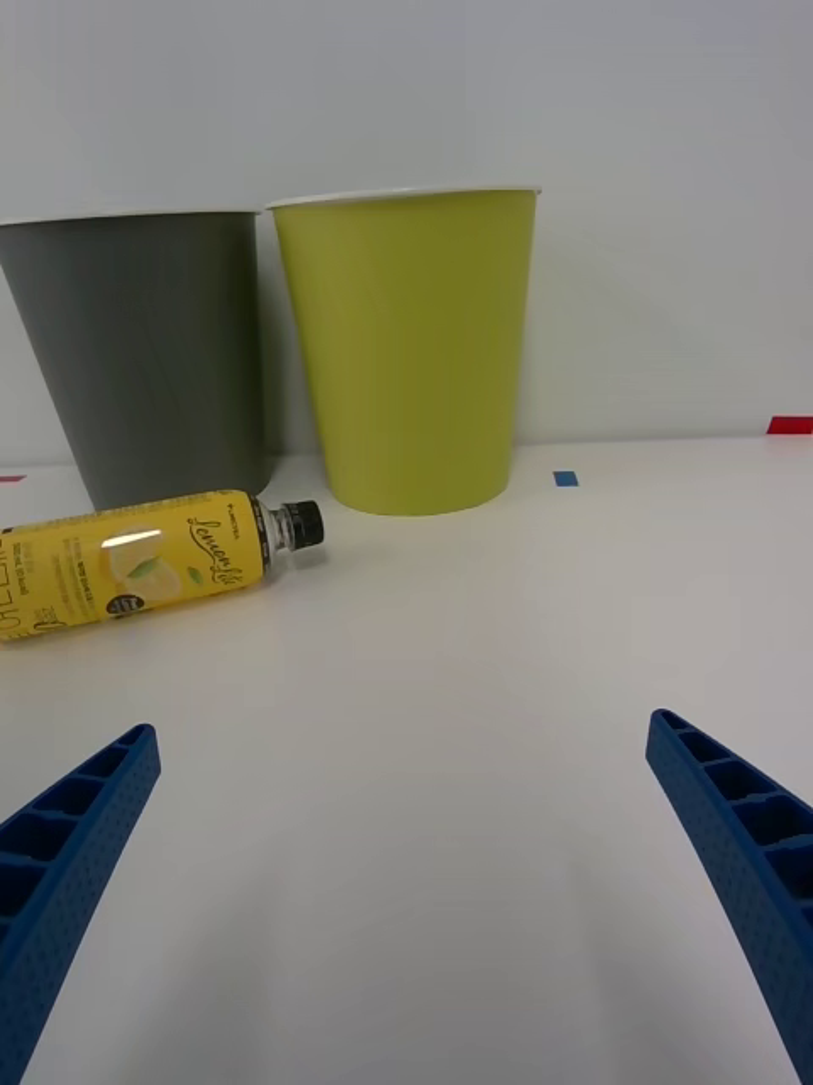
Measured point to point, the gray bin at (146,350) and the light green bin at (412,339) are 7.6 inches apart.
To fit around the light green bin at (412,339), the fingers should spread 6.6 inches.
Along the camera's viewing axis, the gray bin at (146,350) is 18.8 inches out.
